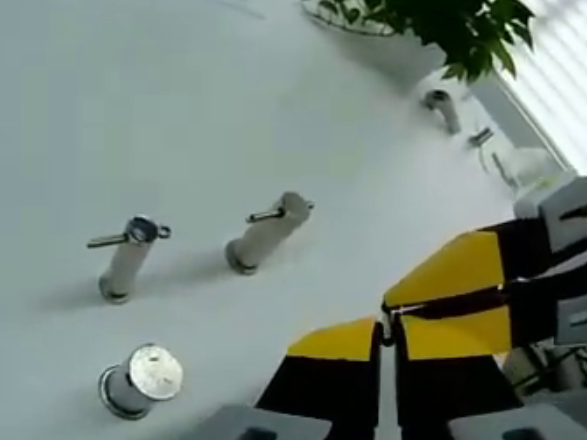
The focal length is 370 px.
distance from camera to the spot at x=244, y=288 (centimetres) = 23.6
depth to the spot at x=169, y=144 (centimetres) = 26.0
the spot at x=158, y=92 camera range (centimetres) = 27.8
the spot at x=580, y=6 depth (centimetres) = 153.5
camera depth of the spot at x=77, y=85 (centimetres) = 22.5
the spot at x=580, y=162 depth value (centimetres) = 173.5
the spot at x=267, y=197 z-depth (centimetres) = 29.7
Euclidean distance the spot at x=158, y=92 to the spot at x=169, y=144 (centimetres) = 5.5
